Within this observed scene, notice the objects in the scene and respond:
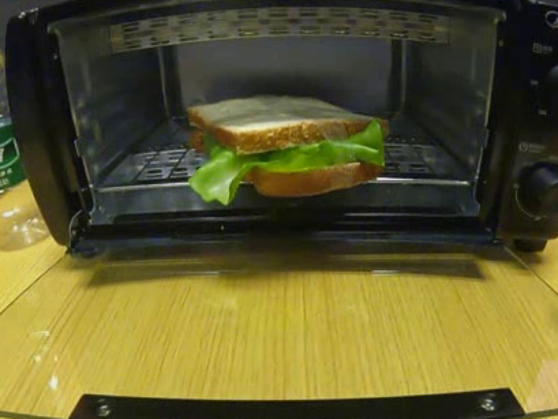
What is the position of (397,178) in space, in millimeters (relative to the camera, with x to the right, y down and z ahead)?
(68, -23, 248)

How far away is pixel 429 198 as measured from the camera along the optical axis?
253mm

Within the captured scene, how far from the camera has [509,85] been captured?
0.20 m

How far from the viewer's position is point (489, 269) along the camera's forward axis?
0.25 meters

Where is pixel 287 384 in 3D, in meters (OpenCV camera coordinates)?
(0.003, 0.085, 0.173)

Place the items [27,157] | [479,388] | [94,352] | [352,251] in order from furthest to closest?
1. [352,251]
2. [27,157]
3. [94,352]
4. [479,388]

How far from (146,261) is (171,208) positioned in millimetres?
43

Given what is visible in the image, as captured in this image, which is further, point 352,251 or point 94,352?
point 352,251

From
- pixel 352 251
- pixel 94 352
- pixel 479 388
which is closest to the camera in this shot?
pixel 479 388

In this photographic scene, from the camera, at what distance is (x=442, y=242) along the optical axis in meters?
0.24

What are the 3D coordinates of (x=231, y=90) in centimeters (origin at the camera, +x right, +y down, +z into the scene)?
(-4.8, -14.2, 43.6)

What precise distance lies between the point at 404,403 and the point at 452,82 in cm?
25.1

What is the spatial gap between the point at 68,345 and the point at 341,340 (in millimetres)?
143

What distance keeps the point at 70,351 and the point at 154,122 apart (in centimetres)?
25.3

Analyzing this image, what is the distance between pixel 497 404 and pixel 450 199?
0.17 metres

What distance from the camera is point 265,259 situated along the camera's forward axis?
0.881 feet

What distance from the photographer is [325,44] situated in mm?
411

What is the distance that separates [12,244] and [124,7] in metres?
0.22

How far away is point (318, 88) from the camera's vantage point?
434mm

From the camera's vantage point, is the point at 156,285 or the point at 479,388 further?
the point at 156,285

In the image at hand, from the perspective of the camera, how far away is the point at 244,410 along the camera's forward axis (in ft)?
0.34

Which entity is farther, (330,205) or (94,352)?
(330,205)

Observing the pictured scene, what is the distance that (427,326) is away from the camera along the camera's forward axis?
20.4 centimetres
